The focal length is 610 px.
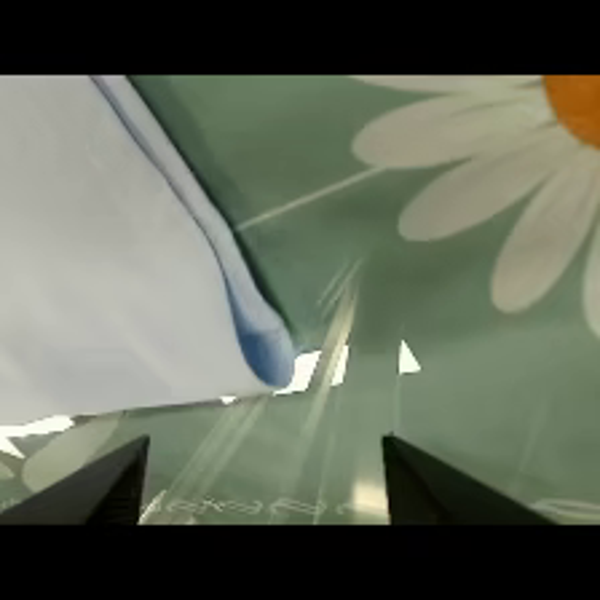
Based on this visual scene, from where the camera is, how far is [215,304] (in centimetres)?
21.7

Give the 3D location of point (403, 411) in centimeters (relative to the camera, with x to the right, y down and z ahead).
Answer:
(4.9, 2.7, 21.1)

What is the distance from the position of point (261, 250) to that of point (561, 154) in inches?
3.43

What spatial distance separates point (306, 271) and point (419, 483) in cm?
7.0

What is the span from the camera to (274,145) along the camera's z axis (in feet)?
0.538

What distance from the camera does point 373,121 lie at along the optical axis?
147mm

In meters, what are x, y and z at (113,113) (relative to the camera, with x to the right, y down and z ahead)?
(-0.043, -0.065, 0.181)

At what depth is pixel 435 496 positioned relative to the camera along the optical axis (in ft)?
0.500

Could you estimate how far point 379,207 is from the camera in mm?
162

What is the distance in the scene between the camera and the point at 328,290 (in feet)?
0.622

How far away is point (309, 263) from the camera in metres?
0.186

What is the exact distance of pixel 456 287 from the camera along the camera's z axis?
168 millimetres

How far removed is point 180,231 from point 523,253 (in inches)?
4.09

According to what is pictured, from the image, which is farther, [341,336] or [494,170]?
[341,336]

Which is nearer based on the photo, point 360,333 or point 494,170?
point 494,170

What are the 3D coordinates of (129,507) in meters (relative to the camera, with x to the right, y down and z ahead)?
(-0.037, 0.050, 0.176)

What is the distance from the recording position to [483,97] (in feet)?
0.437

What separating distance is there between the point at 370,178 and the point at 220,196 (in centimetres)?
4.8

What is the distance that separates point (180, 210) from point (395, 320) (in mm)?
75

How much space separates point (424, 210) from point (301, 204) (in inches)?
1.36
